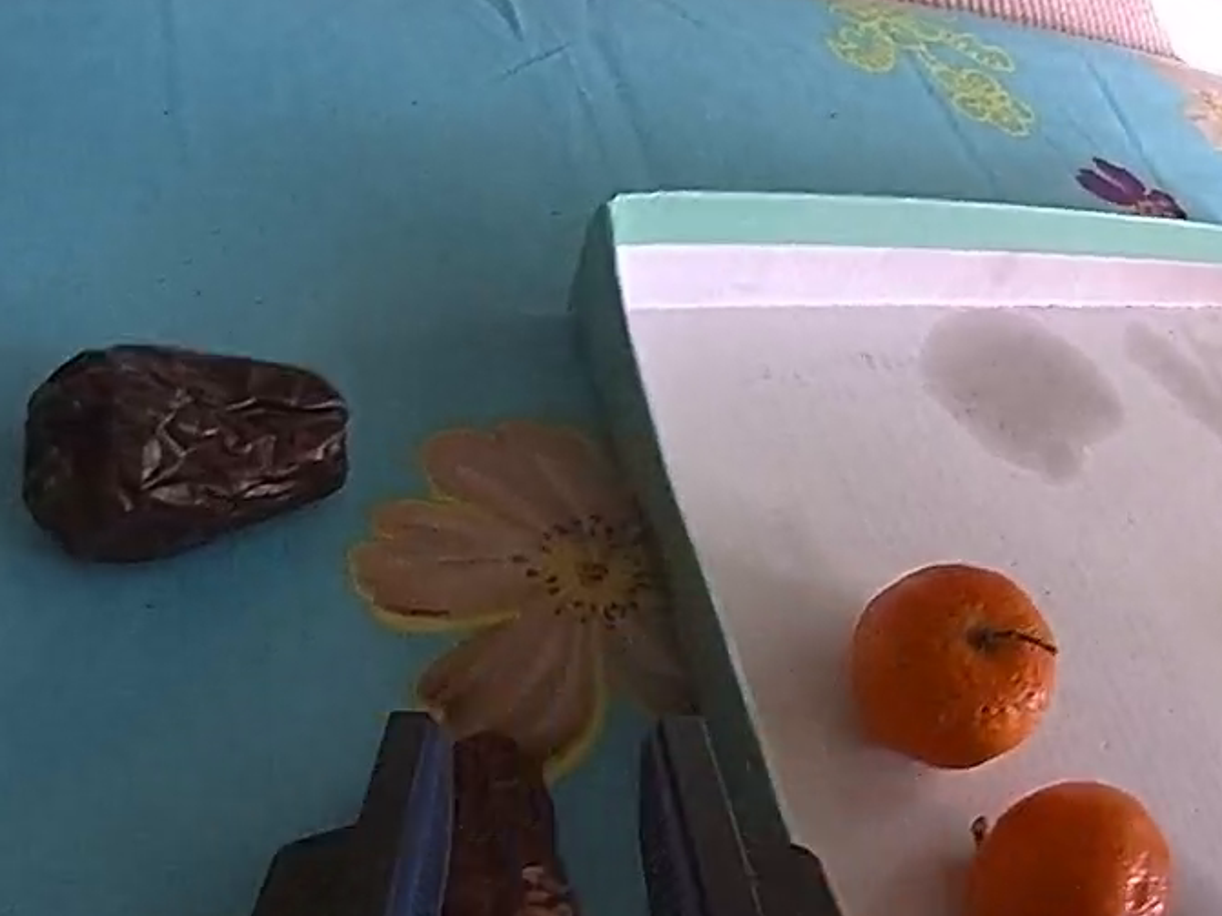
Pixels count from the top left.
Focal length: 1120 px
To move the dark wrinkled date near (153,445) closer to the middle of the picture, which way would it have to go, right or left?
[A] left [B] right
[B] right
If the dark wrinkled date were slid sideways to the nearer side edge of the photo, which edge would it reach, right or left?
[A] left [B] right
[A] left
